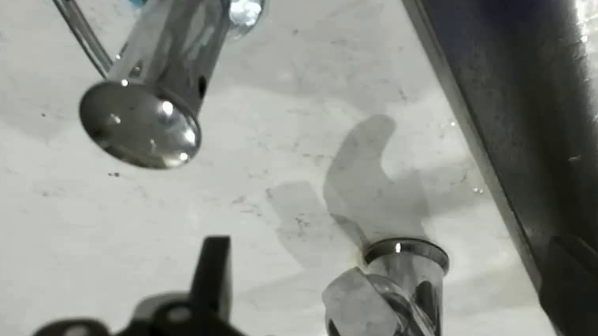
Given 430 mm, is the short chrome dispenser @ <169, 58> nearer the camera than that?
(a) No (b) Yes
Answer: b
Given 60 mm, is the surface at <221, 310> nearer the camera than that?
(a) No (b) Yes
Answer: a
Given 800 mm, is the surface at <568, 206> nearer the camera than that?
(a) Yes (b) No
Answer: a
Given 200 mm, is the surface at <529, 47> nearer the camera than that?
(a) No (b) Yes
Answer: a
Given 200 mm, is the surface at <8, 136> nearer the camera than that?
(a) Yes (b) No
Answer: b
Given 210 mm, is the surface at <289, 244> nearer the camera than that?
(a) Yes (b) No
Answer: b
